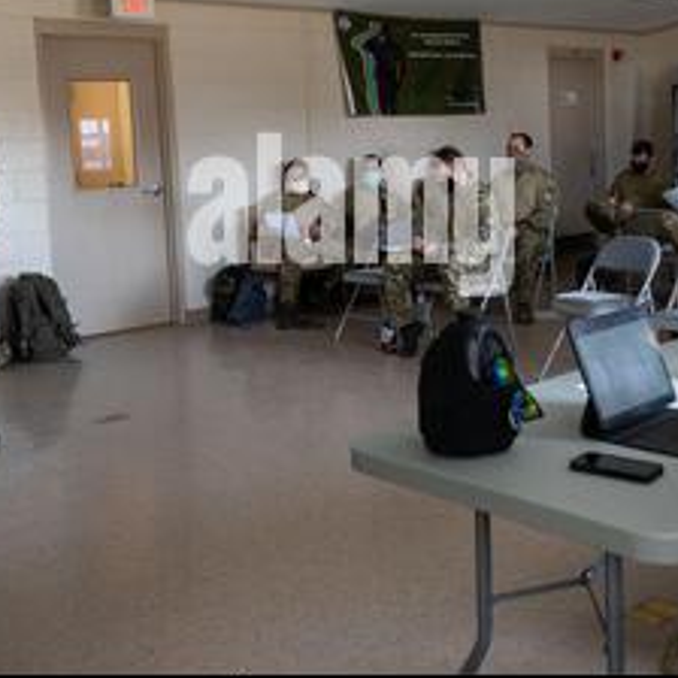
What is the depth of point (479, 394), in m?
1.777
